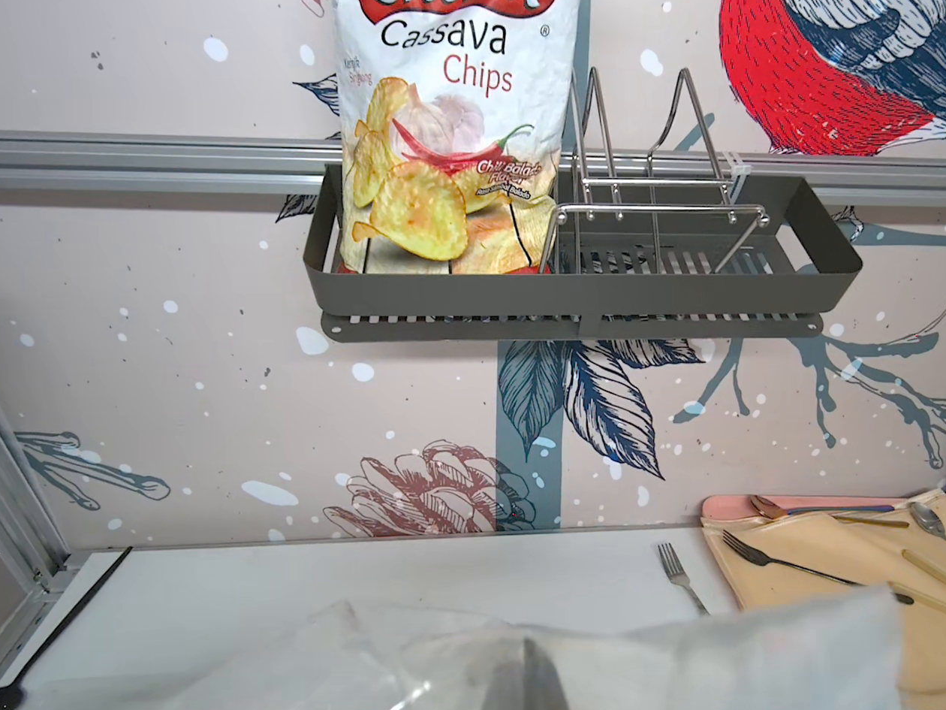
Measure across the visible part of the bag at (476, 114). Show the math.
Real size: about 14.9 cm
Edge pixels: (341, 114), (564, 114)
Apparent size = 564 - 341 = 223 px
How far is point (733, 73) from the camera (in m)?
0.445
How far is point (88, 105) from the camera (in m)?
0.414
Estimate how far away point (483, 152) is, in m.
0.322
